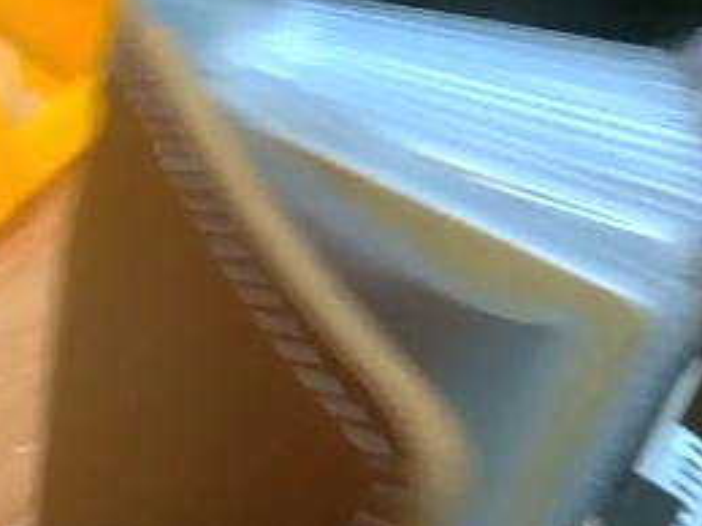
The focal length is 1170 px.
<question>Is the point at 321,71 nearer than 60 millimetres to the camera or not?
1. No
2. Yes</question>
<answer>1</answer>
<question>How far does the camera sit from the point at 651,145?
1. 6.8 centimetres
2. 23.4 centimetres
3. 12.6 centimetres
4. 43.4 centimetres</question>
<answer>3</answer>
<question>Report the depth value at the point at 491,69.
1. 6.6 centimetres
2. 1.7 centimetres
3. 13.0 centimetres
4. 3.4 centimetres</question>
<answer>3</answer>
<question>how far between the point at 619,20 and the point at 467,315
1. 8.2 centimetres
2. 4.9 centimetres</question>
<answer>1</answer>
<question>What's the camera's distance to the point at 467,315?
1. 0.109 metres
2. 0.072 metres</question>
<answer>1</answer>
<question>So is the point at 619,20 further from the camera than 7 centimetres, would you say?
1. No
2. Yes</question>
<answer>2</answer>
